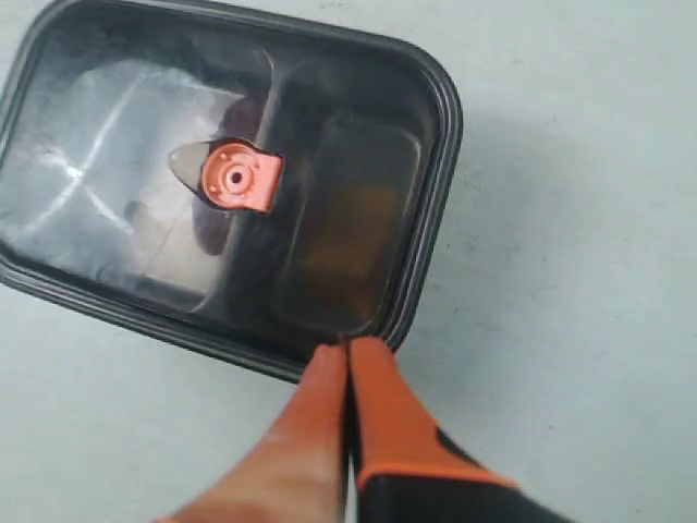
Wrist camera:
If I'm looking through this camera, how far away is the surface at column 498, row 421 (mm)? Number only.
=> 270
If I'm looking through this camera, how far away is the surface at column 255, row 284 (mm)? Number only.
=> 287
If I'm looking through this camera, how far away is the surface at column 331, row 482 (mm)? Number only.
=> 68
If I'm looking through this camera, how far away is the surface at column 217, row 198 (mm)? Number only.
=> 234
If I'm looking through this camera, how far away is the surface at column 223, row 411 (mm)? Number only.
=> 297
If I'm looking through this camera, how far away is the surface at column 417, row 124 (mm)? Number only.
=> 263
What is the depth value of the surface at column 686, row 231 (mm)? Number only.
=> 268
